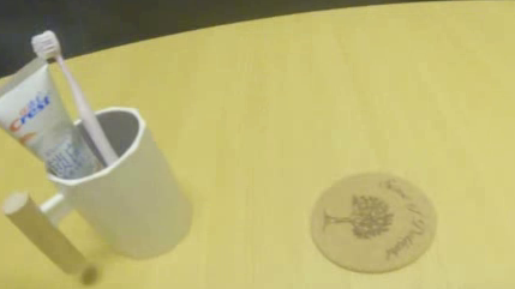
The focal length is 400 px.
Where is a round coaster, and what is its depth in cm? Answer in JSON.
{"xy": [375, 215], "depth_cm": 28.0}
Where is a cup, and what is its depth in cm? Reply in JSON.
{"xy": [130, 203], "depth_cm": 24.0}
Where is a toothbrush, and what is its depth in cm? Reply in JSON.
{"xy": [45, 44], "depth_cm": 19.5}
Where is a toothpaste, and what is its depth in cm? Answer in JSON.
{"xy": [23, 104], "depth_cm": 16.2}
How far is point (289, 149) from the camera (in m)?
0.349
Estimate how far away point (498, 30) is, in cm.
45.8
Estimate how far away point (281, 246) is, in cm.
27.3
